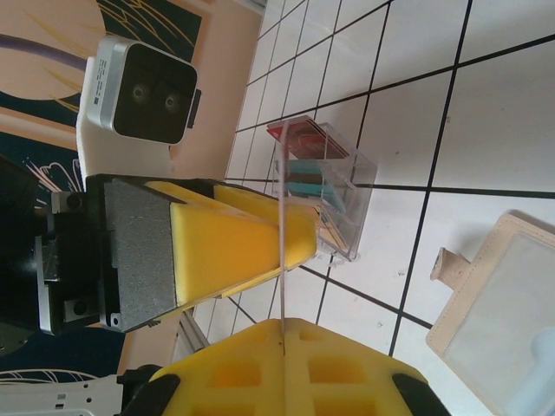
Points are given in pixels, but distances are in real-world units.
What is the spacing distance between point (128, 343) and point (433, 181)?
2.360 feet

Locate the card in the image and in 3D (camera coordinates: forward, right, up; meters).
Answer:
[283, 260], at (0.112, 0.002, -0.016)

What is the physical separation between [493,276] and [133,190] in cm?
20.9

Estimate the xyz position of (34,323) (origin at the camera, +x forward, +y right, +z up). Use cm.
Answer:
(14.5, -10.4, -4.8)

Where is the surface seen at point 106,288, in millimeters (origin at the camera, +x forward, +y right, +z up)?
(142, -71, -32)

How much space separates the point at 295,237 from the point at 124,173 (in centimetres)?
9.3

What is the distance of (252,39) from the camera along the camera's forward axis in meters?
0.732

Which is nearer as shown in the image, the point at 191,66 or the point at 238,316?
the point at 191,66

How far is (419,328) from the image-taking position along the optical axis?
0.250 metres

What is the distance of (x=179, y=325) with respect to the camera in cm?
78.1

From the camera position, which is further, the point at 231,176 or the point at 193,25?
the point at 193,25

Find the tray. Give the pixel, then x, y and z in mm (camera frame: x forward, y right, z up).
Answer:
(334, 186), at (311, 52, 23)

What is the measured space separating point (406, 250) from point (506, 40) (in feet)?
0.542

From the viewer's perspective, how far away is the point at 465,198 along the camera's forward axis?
239 mm

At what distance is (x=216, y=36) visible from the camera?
75.0 cm

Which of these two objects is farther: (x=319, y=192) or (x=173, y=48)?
(x=173, y=48)

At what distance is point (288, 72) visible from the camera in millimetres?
544

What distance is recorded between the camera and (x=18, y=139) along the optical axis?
0.610 m

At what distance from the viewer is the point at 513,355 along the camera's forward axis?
0.617 ft
